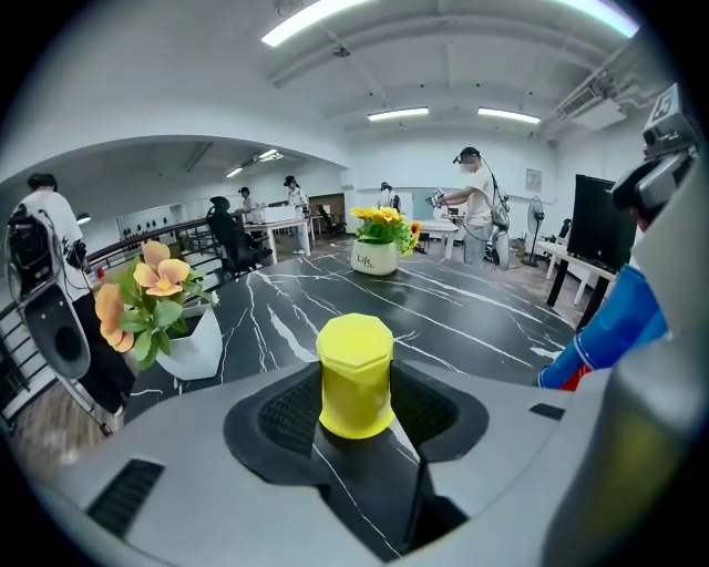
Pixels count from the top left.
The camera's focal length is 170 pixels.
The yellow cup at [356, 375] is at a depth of 10.0 centimeters.
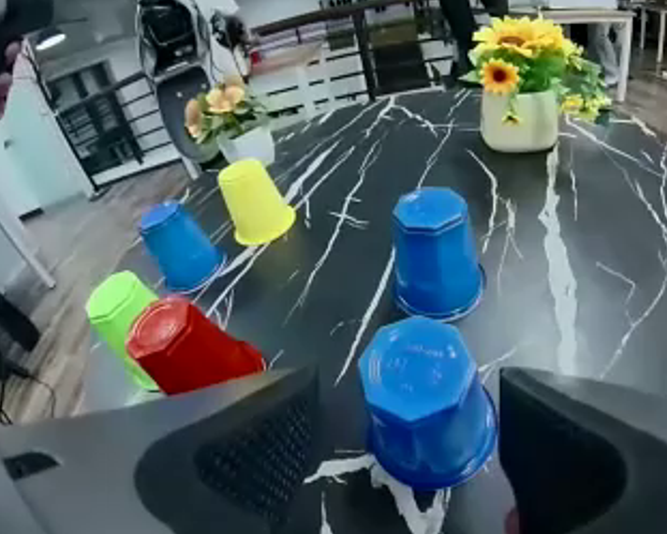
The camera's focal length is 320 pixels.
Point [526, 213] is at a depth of 27.9 centimeters.
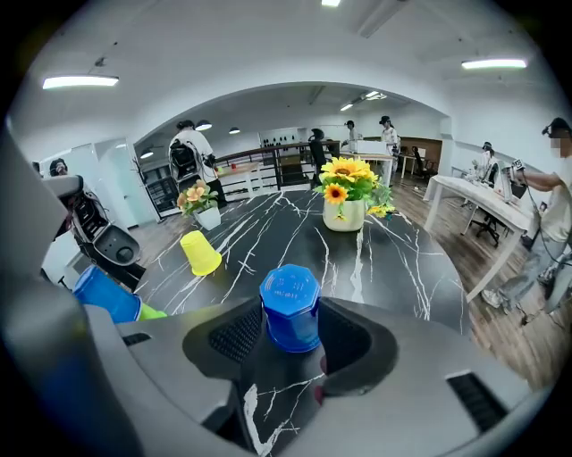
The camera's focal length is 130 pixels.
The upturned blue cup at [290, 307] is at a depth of 10.1 centimeters.
